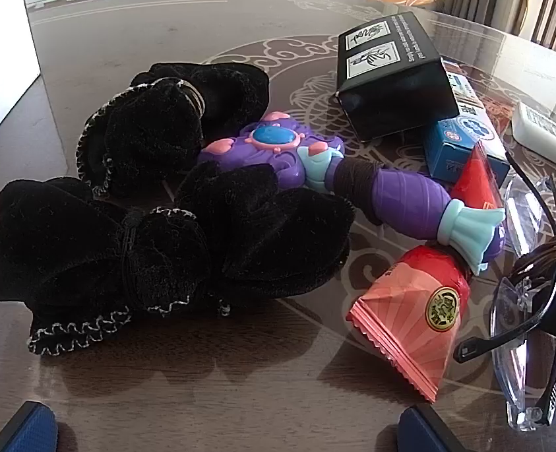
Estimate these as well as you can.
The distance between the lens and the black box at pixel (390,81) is 18.5 cm.
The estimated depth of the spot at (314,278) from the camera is 11.5 cm.
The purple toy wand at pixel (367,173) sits 14.7 cm from the camera.
